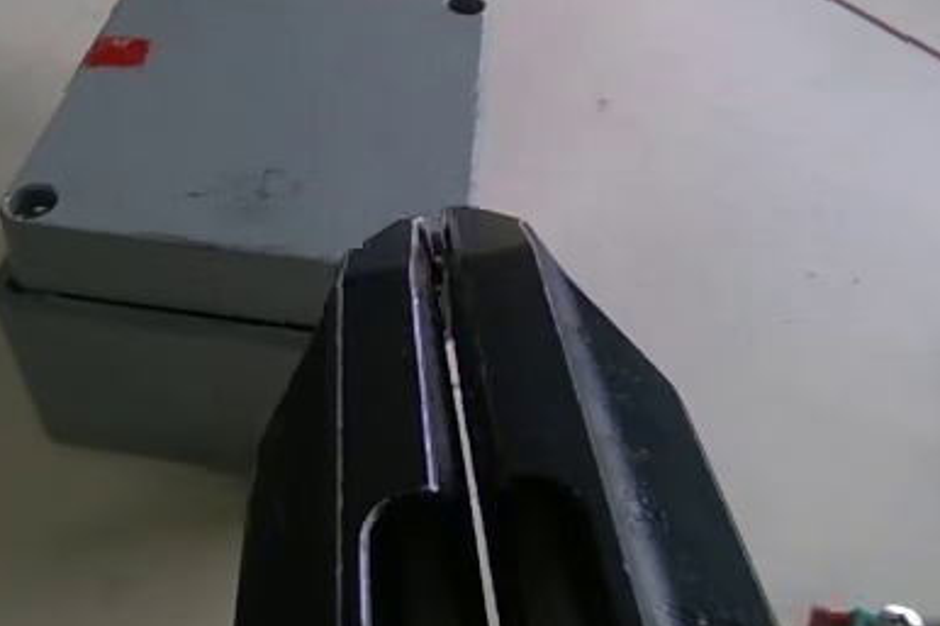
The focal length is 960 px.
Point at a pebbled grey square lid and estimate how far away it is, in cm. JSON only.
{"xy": [252, 123], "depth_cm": 15.5}
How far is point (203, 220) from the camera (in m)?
0.14
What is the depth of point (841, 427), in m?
0.18
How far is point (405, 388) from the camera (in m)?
0.07
